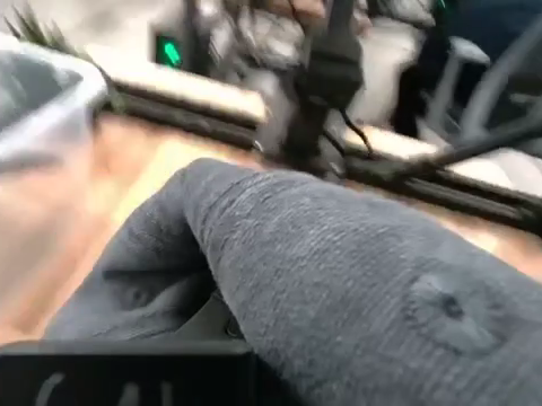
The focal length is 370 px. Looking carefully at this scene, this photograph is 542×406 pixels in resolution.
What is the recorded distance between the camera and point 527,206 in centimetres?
57.5

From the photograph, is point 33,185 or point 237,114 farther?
point 237,114

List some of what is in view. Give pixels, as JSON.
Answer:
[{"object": "crown", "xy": [350, 271]}]

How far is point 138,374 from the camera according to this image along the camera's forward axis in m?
0.034

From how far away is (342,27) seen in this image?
45.7 centimetres

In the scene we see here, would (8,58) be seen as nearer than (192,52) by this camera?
Yes

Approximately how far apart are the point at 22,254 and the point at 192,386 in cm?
32.0

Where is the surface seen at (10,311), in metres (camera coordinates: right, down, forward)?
(-0.221, 0.092, 0.288)

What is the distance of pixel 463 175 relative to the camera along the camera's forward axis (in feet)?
2.028

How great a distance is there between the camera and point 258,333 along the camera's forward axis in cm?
5.9

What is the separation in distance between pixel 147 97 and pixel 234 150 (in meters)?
0.174

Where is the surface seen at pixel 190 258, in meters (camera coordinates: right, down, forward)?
(-0.025, 0.018, 0.113)

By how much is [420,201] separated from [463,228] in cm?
6.9

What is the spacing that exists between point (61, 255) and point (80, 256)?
0.018 metres

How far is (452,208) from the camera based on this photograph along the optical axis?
57.3 cm

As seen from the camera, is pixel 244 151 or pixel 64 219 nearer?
pixel 64 219

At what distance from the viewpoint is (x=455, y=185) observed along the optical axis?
597 millimetres

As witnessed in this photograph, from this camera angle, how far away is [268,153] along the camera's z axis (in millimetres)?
534
